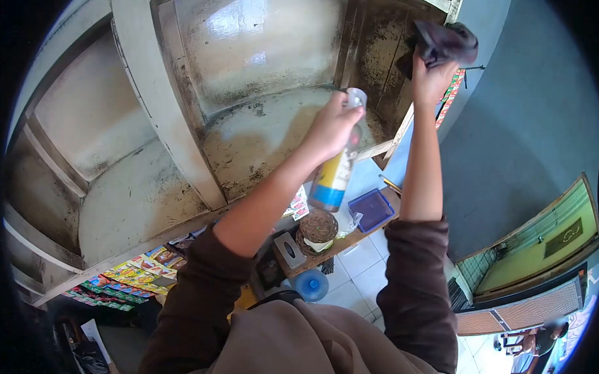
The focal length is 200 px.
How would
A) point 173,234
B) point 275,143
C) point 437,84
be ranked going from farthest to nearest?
1. point 275,143
2. point 173,234
3. point 437,84

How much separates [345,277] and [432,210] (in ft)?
5.800

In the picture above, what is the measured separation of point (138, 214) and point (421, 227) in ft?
1.579

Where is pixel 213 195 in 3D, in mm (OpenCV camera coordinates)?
(-123, 11, 266)

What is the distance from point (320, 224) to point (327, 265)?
80.0cm

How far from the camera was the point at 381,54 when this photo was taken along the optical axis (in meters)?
0.344

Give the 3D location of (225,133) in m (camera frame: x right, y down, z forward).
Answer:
(-0.153, -0.110, 0.382)

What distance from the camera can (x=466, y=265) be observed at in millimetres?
1811

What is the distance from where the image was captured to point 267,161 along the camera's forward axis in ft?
1.148

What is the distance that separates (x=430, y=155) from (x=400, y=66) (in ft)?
0.568

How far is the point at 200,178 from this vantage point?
0.758 feet

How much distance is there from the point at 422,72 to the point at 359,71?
0.235m

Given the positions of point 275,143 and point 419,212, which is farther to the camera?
point 275,143

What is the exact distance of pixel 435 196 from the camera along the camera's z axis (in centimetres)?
26.0

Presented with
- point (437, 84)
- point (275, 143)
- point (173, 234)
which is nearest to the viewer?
point (437, 84)

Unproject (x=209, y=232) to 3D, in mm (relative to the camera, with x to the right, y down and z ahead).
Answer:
(-126, 63, 254)

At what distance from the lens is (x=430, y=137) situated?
0.261m

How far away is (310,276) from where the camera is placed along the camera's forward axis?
1.460 metres

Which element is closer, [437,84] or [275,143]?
[437,84]

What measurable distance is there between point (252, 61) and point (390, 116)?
32.7cm

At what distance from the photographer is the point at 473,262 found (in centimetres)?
186.7

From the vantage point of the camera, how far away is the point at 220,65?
0.334m

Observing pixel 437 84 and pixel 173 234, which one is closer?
pixel 437 84
